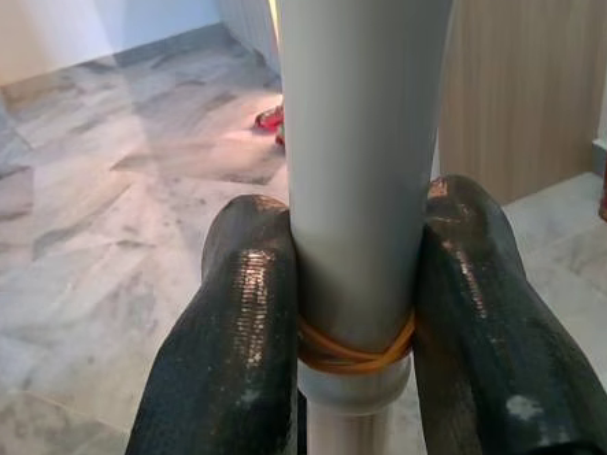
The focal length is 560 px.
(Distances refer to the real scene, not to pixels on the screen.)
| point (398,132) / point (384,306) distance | 2.8 cm |
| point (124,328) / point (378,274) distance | 130.8 cm |
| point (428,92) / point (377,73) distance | 0.9 cm |
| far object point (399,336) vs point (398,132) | Point (399,336) |
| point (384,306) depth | 8.4 cm |
